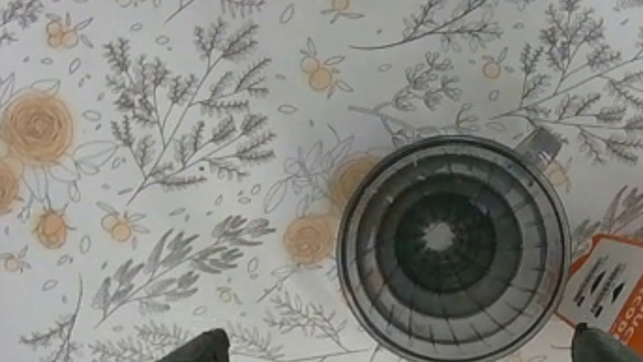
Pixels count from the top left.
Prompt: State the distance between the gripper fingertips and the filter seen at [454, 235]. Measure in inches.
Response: Around 10.4 inches

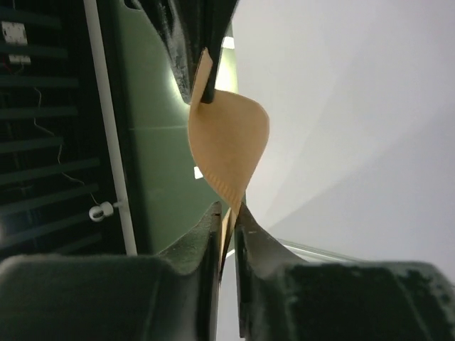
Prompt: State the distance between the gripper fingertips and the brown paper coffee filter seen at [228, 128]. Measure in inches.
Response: Around 1.7 inches

